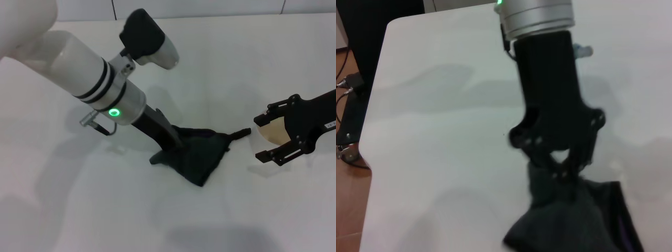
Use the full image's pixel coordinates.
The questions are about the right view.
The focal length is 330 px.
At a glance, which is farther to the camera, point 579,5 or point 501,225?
point 579,5

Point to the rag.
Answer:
[575, 229]

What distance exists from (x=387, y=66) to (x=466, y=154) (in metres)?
0.253

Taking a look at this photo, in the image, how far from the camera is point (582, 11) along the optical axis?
2.095ft

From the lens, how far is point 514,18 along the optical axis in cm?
26.5

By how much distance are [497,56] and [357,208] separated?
3.138ft

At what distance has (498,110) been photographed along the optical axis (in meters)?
0.445

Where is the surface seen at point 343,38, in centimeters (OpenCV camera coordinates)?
(-99.4, -53.9, 209.1)

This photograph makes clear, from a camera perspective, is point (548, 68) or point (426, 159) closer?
point (548, 68)

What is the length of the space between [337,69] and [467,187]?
75.19 inches

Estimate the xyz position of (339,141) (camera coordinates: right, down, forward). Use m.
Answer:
(-0.640, 0.061, 1.322)

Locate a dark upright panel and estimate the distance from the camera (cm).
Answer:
(378,9), 120.3 cm

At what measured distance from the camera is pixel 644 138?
1.264ft

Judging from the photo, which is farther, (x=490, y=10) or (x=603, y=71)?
(x=490, y=10)

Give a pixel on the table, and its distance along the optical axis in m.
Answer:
(438, 148), 0.400 m

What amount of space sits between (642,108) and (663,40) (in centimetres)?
18.1

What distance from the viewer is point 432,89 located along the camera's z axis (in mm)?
492

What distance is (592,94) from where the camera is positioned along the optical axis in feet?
1.486

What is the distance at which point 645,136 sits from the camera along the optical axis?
1.268 ft

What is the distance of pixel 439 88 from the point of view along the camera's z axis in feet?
1.612
